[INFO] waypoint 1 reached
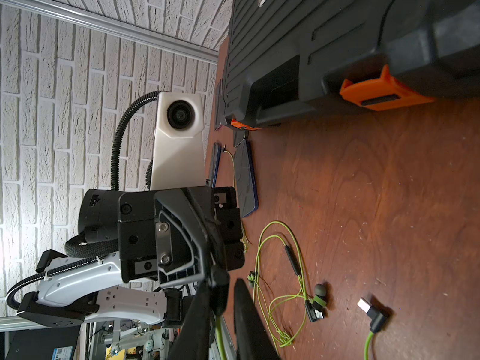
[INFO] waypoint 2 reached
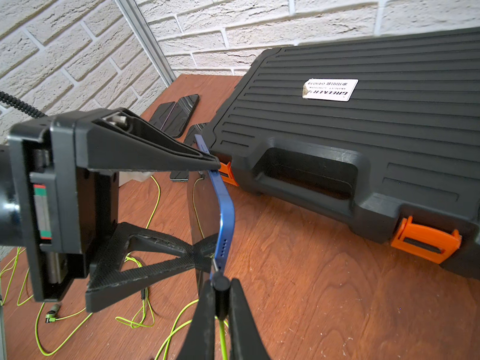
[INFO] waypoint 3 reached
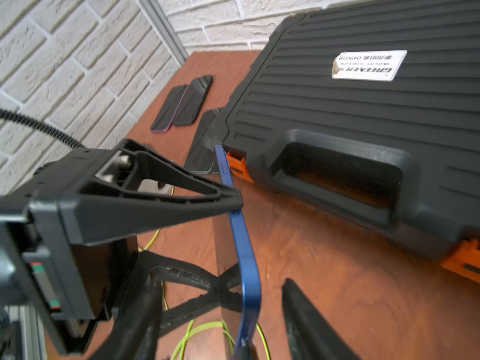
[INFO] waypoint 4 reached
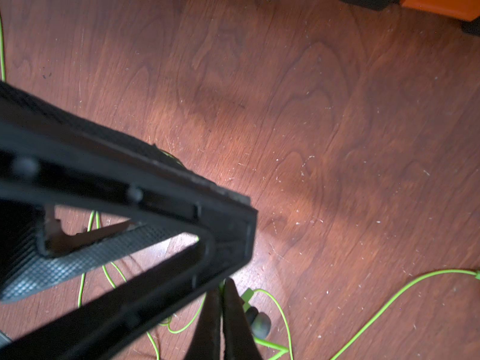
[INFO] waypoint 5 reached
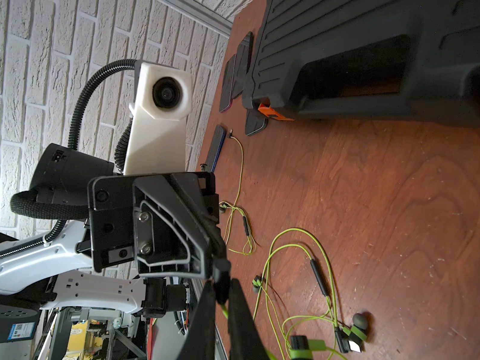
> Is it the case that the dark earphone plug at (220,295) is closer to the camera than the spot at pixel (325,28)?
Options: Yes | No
Yes
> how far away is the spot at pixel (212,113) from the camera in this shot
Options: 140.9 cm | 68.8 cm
68.8 cm
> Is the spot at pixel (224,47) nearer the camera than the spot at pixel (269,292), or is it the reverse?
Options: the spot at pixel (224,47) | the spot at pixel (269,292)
the spot at pixel (269,292)
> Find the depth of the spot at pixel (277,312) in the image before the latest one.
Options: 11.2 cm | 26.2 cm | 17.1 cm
17.1 cm
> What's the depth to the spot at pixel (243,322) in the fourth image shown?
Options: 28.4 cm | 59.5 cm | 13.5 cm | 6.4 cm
6.4 cm
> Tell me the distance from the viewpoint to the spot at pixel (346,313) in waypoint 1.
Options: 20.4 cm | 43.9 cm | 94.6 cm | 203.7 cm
20.4 cm
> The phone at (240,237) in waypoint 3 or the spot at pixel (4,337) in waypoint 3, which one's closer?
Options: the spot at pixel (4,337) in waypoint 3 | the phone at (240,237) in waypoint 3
the phone at (240,237) in waypoint 3
